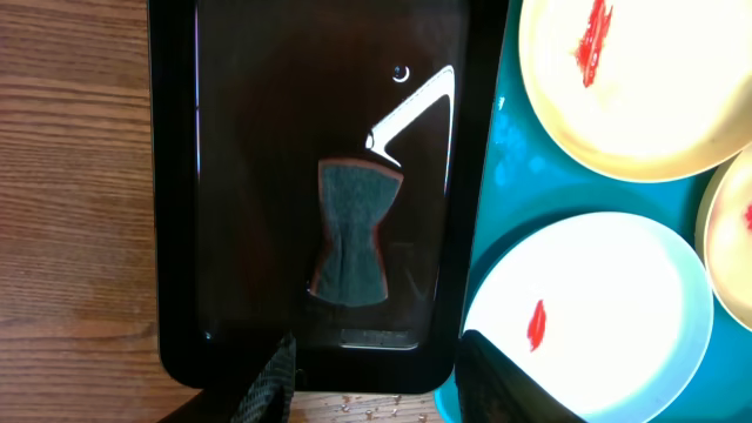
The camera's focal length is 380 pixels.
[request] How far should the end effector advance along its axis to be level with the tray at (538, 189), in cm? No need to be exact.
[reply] 18
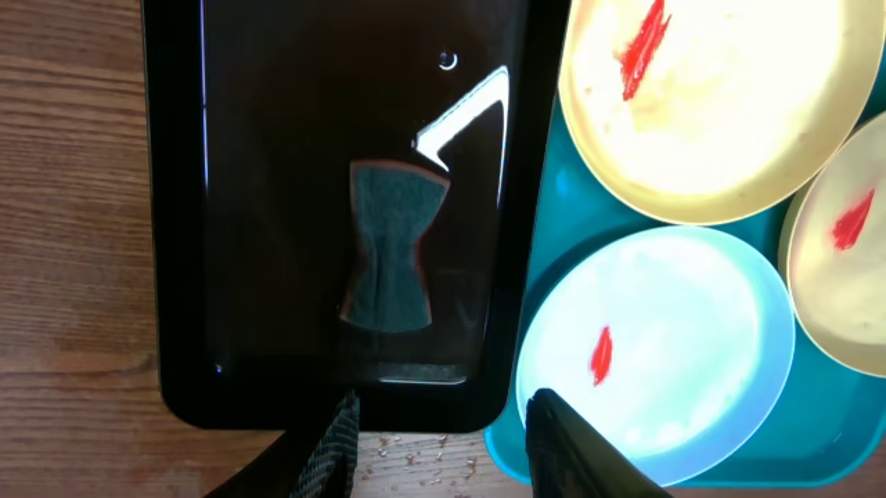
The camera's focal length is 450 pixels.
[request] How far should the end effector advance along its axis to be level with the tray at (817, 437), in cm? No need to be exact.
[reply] 17
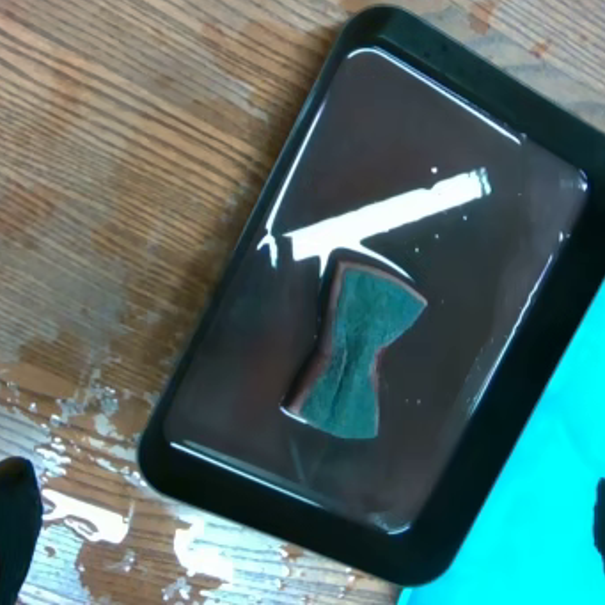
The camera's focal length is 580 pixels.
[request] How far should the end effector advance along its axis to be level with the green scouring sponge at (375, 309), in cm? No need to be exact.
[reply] 20
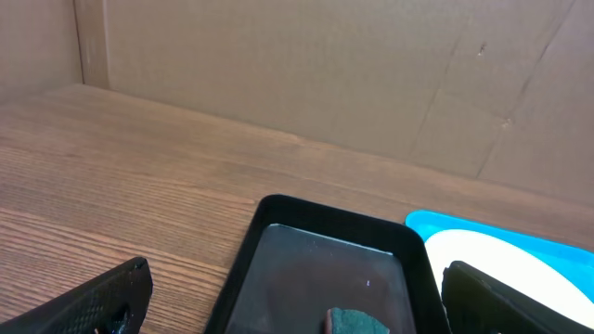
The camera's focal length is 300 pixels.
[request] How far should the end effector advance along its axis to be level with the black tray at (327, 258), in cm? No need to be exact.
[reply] 19
